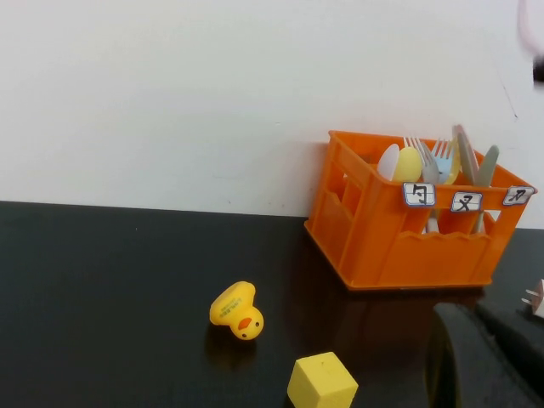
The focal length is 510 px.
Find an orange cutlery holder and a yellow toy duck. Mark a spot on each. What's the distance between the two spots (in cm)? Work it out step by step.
Orange cutlery holder: at (400, 246), depth: about 55.1 cm
Yellow toy duck: at (238, 312), depth: about 44.9 cm
Gap across the image: about 17.5 cm
Depth gap = 55.1 - 44.9 = 10.2 cm
Straight-line distance = sqrt(gap across the image^2 + depth gap^2) = sqrt(17.5^2 + 10.2^2) = 20.3 cm
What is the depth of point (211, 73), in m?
0.569
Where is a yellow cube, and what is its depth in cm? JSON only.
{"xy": [323, 382], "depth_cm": 38.8}
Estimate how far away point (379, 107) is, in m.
0.646
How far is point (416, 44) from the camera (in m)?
0.616
